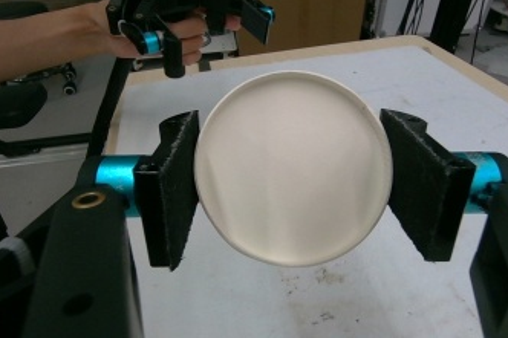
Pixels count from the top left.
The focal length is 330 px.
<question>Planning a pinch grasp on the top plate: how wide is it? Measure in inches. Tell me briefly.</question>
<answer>Something like 2.1 inches.</answer>
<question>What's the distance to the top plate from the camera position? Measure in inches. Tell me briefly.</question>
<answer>It's about 3.6 inches away.</answer>
